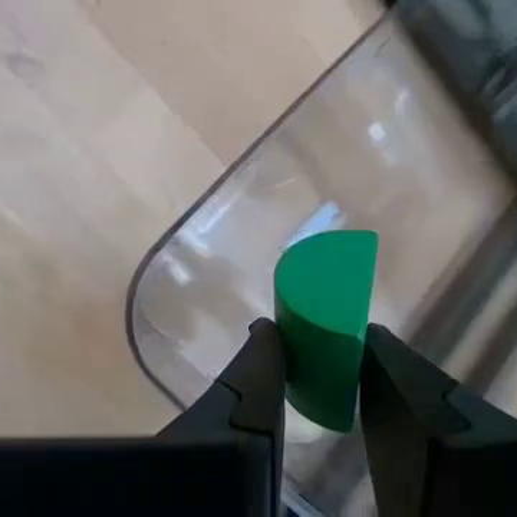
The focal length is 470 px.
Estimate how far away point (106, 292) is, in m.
0.234
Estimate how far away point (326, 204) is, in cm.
28.4
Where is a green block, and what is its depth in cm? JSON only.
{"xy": [325, 267], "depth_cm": 11.0}
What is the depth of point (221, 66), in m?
0.260
